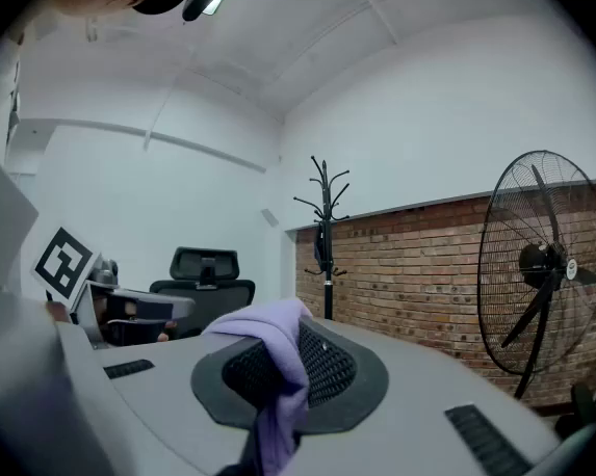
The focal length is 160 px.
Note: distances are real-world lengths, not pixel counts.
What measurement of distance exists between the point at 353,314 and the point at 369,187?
0.959 metres

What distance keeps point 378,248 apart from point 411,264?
0.255m

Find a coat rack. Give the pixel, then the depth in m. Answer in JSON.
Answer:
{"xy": [328, 256], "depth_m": 0.881}

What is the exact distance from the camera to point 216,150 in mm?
1319

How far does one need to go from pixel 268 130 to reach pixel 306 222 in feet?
4.485

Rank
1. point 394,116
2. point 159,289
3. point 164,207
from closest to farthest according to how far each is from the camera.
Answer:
point 159,289
point 394,116
point 164,207

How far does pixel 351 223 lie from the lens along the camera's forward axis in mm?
1253

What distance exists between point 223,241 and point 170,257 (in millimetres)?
471

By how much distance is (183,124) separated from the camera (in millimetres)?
1091

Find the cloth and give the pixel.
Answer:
(289, 360)

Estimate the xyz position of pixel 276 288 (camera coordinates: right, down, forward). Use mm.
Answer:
(-224, 522, 1563)

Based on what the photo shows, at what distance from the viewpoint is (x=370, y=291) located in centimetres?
106.6

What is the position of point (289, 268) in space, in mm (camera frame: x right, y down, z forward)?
(-87, 327, 1646)

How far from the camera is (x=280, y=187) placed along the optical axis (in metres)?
1.766

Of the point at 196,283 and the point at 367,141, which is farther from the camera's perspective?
the point at 367,141

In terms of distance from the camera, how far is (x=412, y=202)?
2.594 feet

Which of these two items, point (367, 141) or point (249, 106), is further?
point (249, 106)

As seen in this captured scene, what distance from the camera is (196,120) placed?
46.09 inches

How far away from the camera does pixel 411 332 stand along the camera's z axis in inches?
31.65
